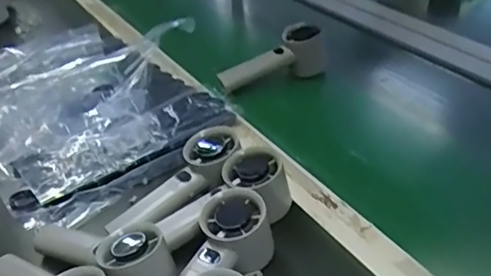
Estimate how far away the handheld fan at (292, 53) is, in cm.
77.5
